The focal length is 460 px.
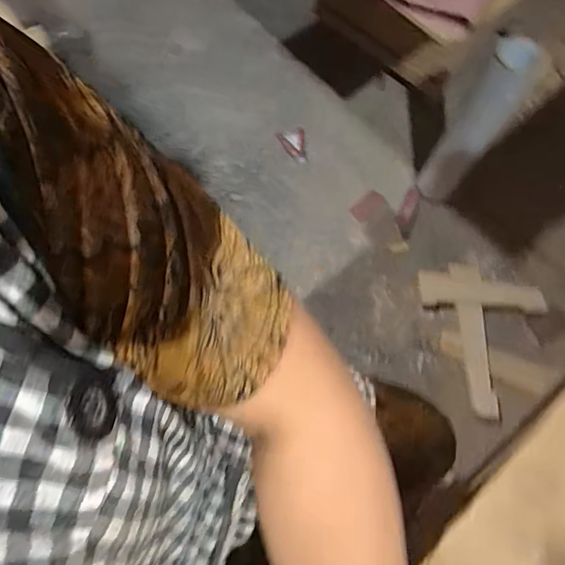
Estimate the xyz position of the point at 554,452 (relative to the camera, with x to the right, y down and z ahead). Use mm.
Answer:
(197, 121, 344)

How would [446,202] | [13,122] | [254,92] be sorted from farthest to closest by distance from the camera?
1. [254,92]
2. [446,202]
3. [13,122]

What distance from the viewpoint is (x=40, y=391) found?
156 mm

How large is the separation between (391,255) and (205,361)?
3.415 ft

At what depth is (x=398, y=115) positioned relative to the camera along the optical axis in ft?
4.372

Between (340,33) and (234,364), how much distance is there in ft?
4.903

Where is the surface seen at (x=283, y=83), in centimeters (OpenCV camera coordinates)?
(0.6, -64.6, 143.3)

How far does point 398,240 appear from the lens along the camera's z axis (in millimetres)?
1207

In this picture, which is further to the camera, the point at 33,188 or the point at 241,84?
the point at 241,84

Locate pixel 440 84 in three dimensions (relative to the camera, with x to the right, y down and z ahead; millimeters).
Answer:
(447, -563, 1251)

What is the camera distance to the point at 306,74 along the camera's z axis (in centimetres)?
142.0

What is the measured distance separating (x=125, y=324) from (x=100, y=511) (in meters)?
0.071

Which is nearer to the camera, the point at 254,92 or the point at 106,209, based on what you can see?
the point at 106,209

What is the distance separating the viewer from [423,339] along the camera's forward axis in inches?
44.23

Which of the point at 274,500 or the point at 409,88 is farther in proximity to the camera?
the point at 409,88

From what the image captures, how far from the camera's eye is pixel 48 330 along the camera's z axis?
16.0 cm

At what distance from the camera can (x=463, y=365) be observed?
1100 mm

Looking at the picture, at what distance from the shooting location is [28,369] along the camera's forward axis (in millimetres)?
154

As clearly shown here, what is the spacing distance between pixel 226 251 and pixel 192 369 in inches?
2.10

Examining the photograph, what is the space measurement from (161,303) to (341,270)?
1045 mm

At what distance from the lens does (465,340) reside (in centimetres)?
111.7

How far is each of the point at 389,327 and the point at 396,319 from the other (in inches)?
1.03

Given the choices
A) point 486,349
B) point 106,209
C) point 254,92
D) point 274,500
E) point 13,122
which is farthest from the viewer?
point 254,92
